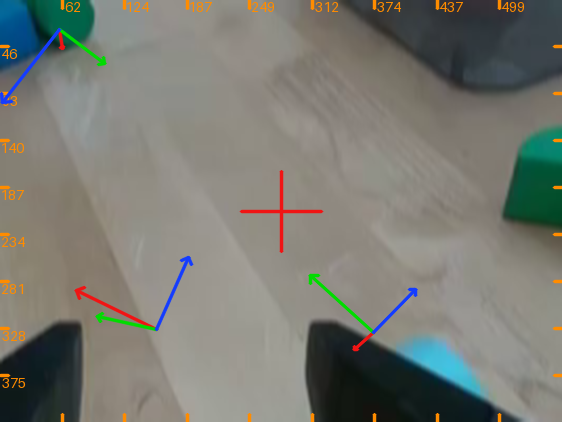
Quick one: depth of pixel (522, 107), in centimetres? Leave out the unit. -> 32.5
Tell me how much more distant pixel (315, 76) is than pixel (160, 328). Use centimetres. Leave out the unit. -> 11.2
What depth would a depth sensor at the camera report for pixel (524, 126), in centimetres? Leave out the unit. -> 31.5
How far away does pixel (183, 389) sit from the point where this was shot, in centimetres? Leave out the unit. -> 22.3
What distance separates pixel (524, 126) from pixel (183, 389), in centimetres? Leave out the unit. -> 18.6
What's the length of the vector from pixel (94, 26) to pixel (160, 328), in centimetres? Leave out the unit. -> 23.9
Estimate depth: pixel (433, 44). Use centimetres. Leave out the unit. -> 33.8
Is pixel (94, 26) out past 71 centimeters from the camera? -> No.
